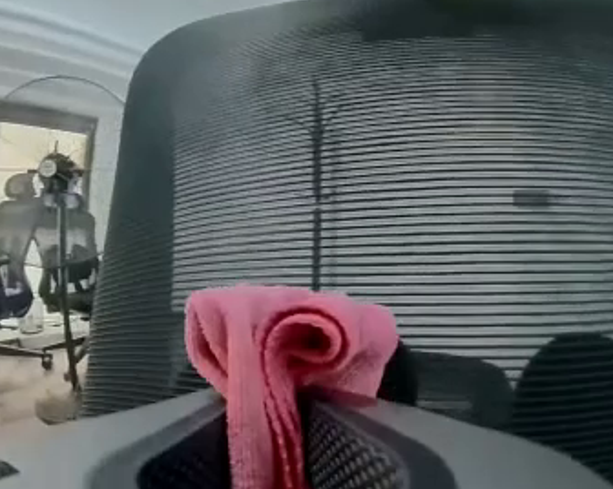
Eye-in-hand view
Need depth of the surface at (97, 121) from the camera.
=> Roughly 70.3 in.
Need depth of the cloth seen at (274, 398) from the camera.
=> Roughly 3.2 in.
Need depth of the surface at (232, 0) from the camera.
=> Roughly 82.8 in.
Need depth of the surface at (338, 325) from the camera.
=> Roughly 3.5 in.
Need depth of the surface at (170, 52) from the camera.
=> Roughly 8.8 in.
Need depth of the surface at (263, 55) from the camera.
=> Roughly 8.0 in.
